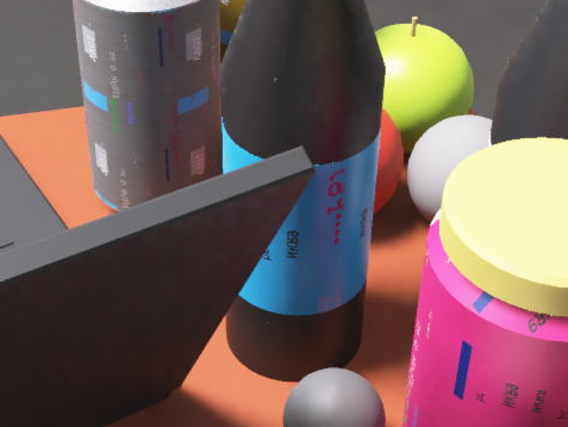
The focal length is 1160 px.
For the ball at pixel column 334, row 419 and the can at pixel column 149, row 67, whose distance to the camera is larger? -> can
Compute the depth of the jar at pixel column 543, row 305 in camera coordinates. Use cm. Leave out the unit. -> 32.9
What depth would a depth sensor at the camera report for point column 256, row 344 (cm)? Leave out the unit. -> 48.3
